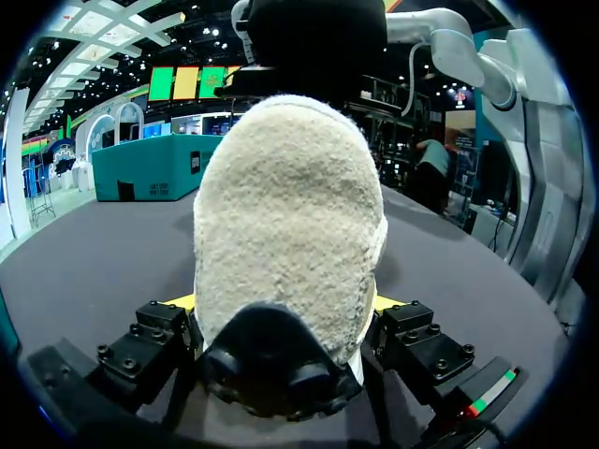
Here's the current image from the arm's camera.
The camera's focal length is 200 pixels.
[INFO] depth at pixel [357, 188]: 6.3 centimetres
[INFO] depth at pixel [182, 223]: 26.4 centimetres
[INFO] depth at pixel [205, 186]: 6.3 centimetres
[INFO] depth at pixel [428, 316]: 6.3 centimetres
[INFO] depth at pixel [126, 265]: 15.2 centimetres
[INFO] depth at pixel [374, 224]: 6.5 centimetres
